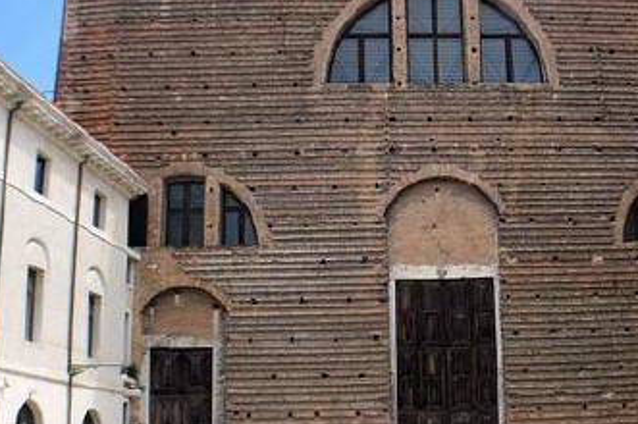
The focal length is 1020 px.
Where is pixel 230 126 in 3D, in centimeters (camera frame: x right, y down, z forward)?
(-209, -205, 2491)

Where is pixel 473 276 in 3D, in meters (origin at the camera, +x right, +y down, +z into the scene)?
(3.61, 1.51, 23.72)

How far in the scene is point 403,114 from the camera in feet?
80.8

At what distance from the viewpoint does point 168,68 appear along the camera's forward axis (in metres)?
25.5

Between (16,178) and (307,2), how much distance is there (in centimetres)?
961

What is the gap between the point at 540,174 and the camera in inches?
949

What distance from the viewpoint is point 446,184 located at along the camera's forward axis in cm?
2426

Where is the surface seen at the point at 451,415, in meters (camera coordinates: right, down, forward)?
(3.03, 4.65, 23.11)

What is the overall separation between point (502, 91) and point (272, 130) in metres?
5.65

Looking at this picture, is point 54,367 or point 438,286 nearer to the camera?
point 54,367

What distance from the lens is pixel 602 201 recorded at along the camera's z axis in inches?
938

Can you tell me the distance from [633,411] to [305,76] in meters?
11.1

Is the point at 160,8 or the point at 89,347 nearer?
the point at 89,347

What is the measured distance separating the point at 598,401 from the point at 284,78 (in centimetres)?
1071

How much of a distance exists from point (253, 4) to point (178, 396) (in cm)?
969

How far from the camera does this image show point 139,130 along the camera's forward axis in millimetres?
25076

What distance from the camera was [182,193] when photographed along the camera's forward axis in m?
24.8

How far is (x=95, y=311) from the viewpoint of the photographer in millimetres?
22278

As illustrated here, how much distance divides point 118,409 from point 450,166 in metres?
9.28

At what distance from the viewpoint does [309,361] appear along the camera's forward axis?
76.2 ft

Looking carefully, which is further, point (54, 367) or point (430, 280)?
point (430, 280)
